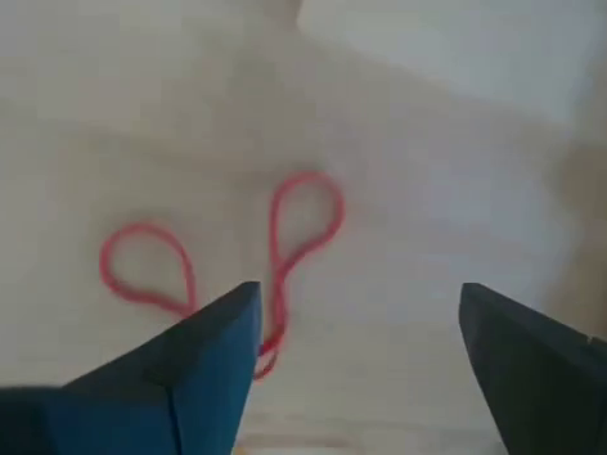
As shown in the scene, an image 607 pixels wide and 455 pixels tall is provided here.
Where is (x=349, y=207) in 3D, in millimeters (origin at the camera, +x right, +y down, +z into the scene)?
(16, -7, 148)

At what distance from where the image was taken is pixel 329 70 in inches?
5.16

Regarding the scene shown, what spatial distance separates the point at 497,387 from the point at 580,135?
120 mm

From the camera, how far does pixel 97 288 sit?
0.139 meters

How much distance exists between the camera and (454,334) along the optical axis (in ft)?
0.578

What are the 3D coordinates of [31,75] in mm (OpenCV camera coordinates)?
(-75, -42, 116)

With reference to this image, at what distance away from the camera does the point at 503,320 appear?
0.270 feet

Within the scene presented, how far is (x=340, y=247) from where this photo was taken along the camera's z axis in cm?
15.2

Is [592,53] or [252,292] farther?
[592,53]

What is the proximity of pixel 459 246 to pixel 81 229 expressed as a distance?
13.4cm

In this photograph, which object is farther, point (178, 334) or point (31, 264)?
point (31, 264)

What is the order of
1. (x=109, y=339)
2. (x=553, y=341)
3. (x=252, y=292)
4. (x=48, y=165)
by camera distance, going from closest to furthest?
(x=553, y=341)
(x=252, y=292)
(x=48, y=165)
(x=109, y=339)

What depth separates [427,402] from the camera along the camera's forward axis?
0.186 meters

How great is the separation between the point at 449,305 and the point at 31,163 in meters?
0.156

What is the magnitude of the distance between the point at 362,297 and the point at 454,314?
44mm

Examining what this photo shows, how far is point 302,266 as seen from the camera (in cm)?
15.1

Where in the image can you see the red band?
[288, 246]

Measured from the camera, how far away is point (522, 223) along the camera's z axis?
0.165 meters
